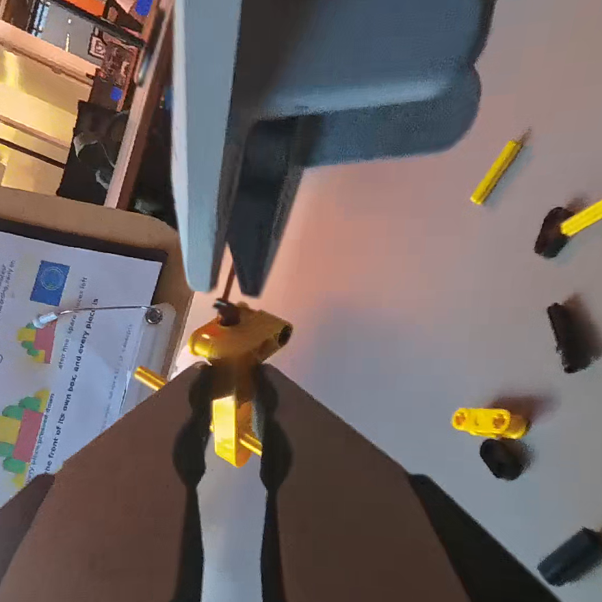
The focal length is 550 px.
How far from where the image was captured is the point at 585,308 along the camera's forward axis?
0.571 ft

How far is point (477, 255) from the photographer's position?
22.5cm

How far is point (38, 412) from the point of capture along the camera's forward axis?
36.0 centimetres

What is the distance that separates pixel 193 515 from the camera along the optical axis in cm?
8.0

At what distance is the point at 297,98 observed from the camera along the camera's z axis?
0.409 ft

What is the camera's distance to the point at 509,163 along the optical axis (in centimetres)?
22.9

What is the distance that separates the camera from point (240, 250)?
0.17 m

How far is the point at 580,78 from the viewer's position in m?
0.22

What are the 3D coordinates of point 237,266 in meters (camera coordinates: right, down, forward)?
(-0.021, -0.008, 0.168)

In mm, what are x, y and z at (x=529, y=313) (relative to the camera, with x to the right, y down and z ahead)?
(71, 8, 191)

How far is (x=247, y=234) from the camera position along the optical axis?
16.6 centimetres
